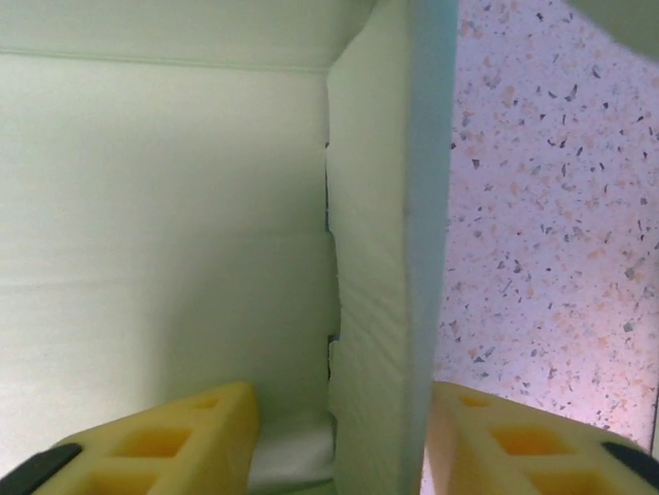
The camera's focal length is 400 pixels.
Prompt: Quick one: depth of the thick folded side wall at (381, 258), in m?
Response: 0.072 m.

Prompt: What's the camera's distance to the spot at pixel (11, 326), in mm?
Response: It's 79 mm away.

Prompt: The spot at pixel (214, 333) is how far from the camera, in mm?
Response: Maybe 89 mm.

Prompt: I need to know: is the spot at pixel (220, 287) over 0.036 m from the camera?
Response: Yes

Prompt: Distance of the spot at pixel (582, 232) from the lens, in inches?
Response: It's about 4.7 in away.

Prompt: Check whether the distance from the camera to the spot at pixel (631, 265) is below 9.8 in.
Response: Yes

